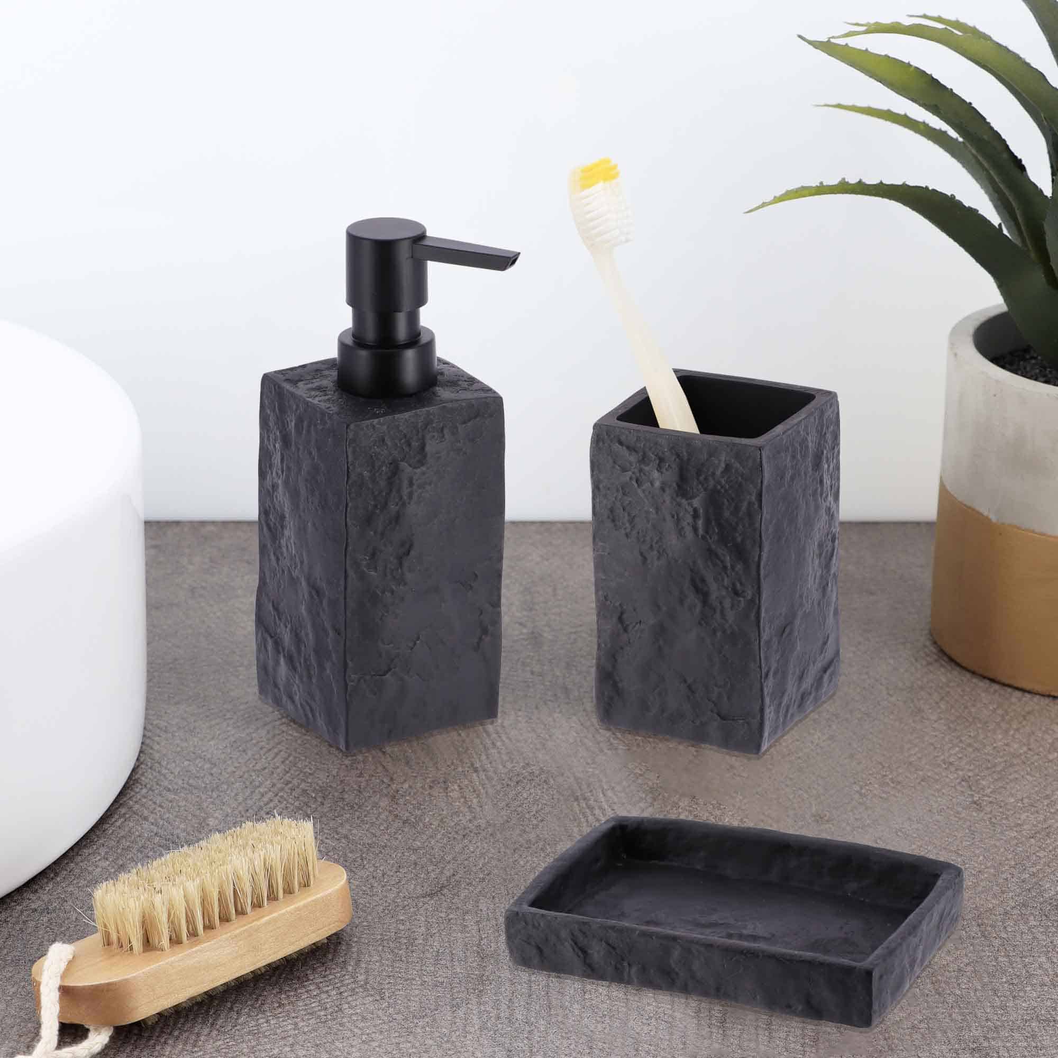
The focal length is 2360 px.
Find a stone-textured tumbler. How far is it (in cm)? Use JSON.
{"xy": [715, 561], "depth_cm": 75.7}
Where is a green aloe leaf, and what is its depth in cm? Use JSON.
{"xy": [964, 126], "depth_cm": 78.6}
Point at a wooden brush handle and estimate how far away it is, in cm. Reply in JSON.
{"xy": [197, 958], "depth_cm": 65.2}
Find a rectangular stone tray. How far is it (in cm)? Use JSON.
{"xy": [737, 917], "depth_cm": 68.7}
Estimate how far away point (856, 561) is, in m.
0.941
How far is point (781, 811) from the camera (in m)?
0.755
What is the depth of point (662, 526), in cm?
76.2
